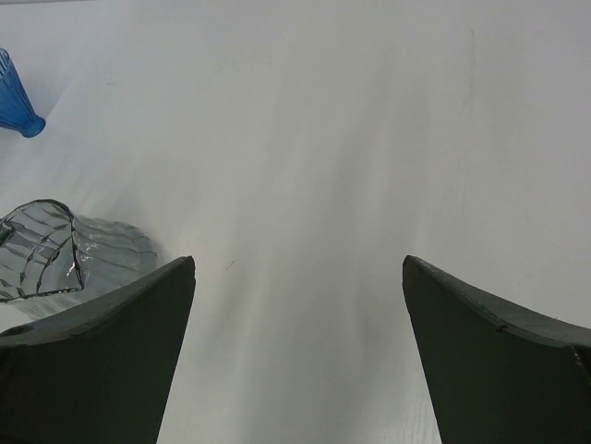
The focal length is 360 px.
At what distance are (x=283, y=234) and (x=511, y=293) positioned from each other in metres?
0.179

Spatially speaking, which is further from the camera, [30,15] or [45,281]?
[30,15]

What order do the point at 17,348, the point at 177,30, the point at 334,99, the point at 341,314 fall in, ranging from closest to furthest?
the point at 17,348 → the point at 341,314 → the point at 334,99 → the point at 177,30

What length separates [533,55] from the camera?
0.348m

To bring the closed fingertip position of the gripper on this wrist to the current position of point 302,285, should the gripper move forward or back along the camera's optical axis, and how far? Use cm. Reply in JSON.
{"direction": "forward", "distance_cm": 14.0}

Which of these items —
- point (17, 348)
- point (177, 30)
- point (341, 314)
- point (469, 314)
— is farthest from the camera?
point (177, 30)

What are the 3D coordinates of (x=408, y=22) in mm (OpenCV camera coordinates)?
(122, -226, 401)

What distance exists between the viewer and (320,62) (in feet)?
1.309

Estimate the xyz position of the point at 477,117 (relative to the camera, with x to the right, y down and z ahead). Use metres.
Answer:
(0.163, -0.098, 0.328)

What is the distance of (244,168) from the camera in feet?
1.159

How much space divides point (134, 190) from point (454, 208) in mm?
306

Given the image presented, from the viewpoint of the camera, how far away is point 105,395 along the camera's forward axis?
8.2 centimetres

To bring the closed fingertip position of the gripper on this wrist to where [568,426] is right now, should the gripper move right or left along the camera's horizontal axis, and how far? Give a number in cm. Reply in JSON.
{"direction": "right", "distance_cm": 4.7}

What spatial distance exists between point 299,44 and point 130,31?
256 mm

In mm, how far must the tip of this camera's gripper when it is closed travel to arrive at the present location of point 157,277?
56

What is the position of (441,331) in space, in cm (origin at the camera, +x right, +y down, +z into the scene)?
(4.3, 3.2, 10.8)

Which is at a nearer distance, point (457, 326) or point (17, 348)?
point (17, 348)

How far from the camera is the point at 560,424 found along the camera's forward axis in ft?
0.206

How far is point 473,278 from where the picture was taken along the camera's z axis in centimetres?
26.7

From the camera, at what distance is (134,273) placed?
0.287 metres

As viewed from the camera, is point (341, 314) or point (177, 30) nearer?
point (341, 314)

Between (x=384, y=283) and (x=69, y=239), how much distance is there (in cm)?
27.1

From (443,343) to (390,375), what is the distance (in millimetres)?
160

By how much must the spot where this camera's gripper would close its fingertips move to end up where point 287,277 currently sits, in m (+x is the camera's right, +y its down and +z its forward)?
(-0.009, 0.027, 0.146)

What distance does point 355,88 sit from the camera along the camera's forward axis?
37.1cm

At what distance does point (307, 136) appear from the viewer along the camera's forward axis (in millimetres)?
356

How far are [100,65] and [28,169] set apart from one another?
16.9 centimetres
